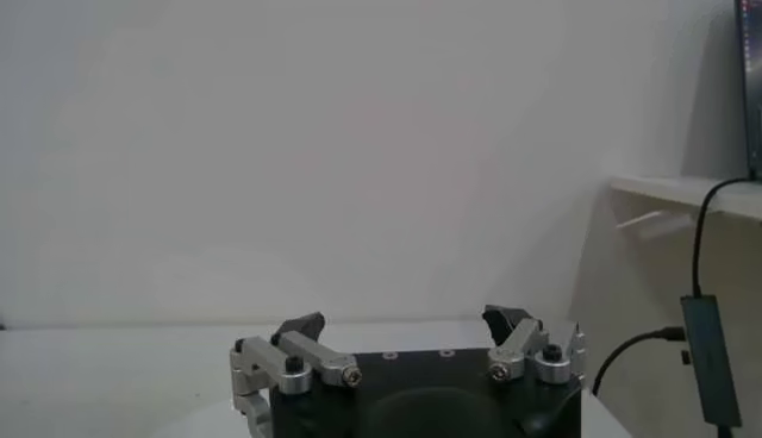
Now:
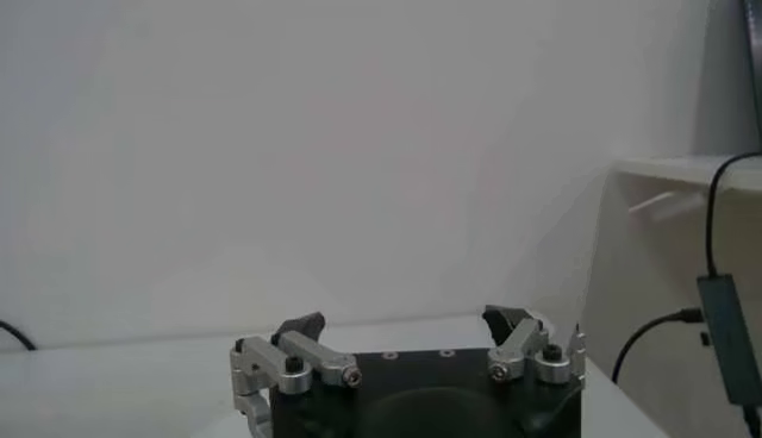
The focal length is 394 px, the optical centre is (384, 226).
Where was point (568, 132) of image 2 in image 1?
[564, 146]
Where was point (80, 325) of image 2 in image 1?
[56, 307]
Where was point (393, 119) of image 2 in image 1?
[392, 120]
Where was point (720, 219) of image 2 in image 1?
[706, 241]
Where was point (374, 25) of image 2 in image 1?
[380, 24]
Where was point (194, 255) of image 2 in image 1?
[181, 242]
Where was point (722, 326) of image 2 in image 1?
[703, 345]
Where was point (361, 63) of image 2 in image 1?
[364, 61]
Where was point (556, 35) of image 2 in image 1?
[559, 48]
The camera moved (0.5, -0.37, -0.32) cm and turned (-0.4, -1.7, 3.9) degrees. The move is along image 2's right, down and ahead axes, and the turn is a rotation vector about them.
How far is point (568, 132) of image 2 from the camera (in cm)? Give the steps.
Match in image 1: (564, 146)
Lens distortion: small
Corrected for the turn = (564, 146) rotated by (0.4, 1.7, -3.9) degrees = (573, 129)
Disparity in x = 573 - 568 = 5 px, too small to triangulate
Depth by eye ≈ 54.7 cm
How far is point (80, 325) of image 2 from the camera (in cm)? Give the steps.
Match in image 1: (56, 307)
Lens distortion: small
Corrected for the turn = (56, 307) rotated by (0.4, 1.7, -3.9) degrees = (82, 323)
Disparity in x = 82 - 80 = 2 px, too small to triangulate
Depth by eye ≈ 55.0 cm
